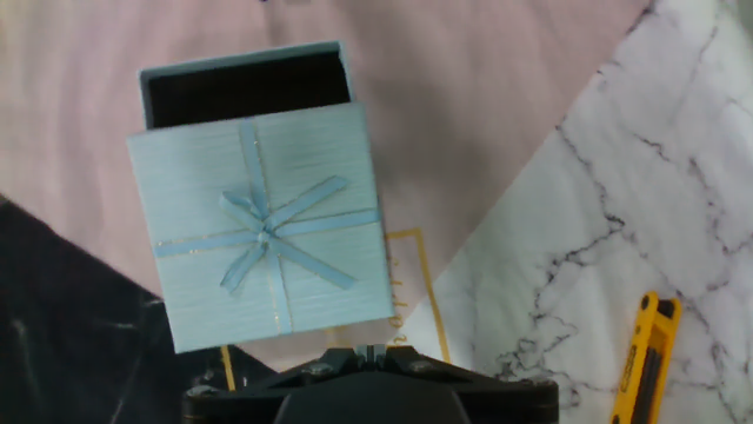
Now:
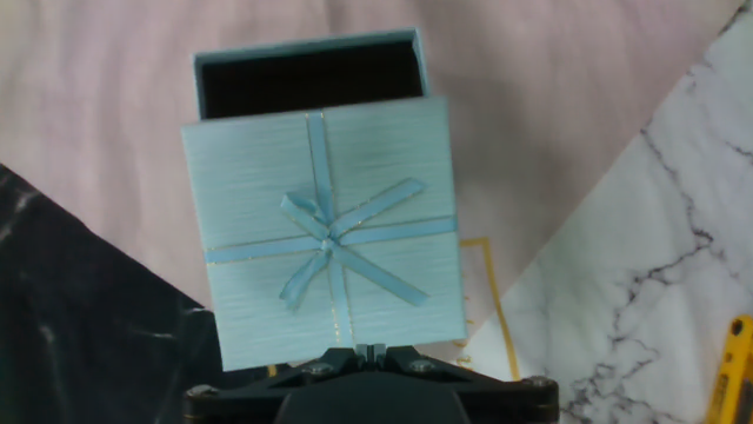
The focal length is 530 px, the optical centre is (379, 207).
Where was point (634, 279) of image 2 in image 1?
[552, 262]
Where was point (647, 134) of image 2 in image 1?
[562, 130]
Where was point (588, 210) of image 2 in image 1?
[510, 200]
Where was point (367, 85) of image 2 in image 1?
[306, 93]
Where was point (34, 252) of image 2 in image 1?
[5, 254]
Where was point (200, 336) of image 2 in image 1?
[159, 325]
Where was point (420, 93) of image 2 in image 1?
[347, 99]
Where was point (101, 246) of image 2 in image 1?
[66, 247]
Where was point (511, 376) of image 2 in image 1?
[445, 355]
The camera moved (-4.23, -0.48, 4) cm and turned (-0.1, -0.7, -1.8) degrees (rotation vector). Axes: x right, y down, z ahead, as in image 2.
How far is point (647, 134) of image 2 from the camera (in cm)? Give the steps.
Match in image 1: (562, 130)
Lens distortion: small
With the camera's turn undone = (562, 130) rotated by (0.1, 0.7, 1.8) degrees = (572, 135)
Disparity in x = 572 − 647 = -75 px
Pixels from centre = 572 − 379 = 193 px
Depth = (focal length × move right − pixels from centre × move ahead) / disparity = (530 × (-4.23) − 193 × 4) / (-75) = (-2241.9 − 772) / (-75) = -3013.9 / (-75) = 40.2 cm
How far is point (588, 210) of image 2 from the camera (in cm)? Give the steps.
Match in image 1: (510, 200)
Lens distortion: small
With the camera's turn undone = (510, 200) rotated by (0.1, 0.7, 1.8) degrees = (517, 203)
Disparity in x = 517 − 588 = -71 px
Pixels from centre = 517 − 379 = 138 px
Depth = (focal length × move right − pixels from centre × move ahead) / disparity = (530 × (-4.23) − 138 × 4) / (-71) = (-2241.9 − 552) / (-71) = -2793.9 / (-71) = 39.4 cm
